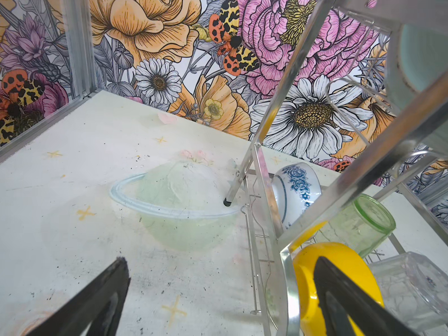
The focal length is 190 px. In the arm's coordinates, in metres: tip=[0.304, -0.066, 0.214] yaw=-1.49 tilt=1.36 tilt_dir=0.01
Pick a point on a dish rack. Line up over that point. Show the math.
Dish rack: at (405, 134)
Spot straight below the gripper: below the picture
Error right in the picture ≈ 0.071 m
Error up in the picture ≈ 0.039 m
Picture right, in the arm's axes = (cos(yaw), sin(yaw)) = (cos(-1.49), sin(-1.49)) = (0.081, -0.997)
Picture up, in the arm's axes = (-sin(yaw), cos(yaw)) = (0.997, 0.081)
Move = error right * picture right + error up * picture up = 0.071 * (0.081, -0.997) + 0.039 * (0.997, 0.081) = (0.045, -0.068) m
Goal = tip + move = (0.304, -0.066) + (0.045, -0.068) = (0.349, -0.134) m
Distance to move = sqrt(0.045^2 + (-0.068)^2) = 0.082 m
Already lined up (within 0.02 m)? 0.082 >= 0.02, so no
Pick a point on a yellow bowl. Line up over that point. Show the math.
Yellow bowl: at (342, 256)
Spot straight below the gripper: below the picture
Error right in the picture ≈ 0.172 m
Error up in the picture ≈ 0.062 m
Picture right, in the arm's axes = (cos(yaw), sin(yaw)) = (cos(-1.49), sin(-1.49)) = (0.081, -0.997)
Picture up, in the arm's axes = (-sin(yaw), cos(yaw)) = (0.997, 0.081)
Move = error right * picture right + error up * picture up = 0.172 * (0.081, -0.997) + 0.062 * (0.997, 0.081) = (0.076, -0.166) m
Goal = tip + move = (0.304, -0.066) + (0.076, -0.166) = (0.380, -0.232) m
Distance to move = sqrt(0.076^2 + (-0.166)^2) = 0.183 m
Already lined up (within 0.02 m)? 0.183 >= 0.02, so no
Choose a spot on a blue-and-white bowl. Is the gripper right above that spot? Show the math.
Blue-and-white bowl: at (295, 181)
Spot straight below the gripper: below the picture
Error right in the picture ≈ 0.134 m
Error up in the picture ≈ 0.153 m
Picture right, in the arm's axes = (cos(yaw), sin(yaw)) = (cos(-1.49), sin(-1.49)) = (0.081, -0.997)
Picture up, in the arm's axes = (-sin(yaw), cos(yaw)) = (0.997, 0.081)
Move = error right * picture right + error up * picture up = 0.134 * (0.081, -0.997) + 0.153 * (0.997, 0.081) = (0.163, -0.121) m
Goal = tip + move = (0.304, -0.066) + (0.163, -0.121) = (0.467, -0.187) m
Distance to move = sqrt(0.163^2 + (-0.121)^2) = 0.203 m
Lined up (within 0.02 m)? 0.203 >= 0.02, so no
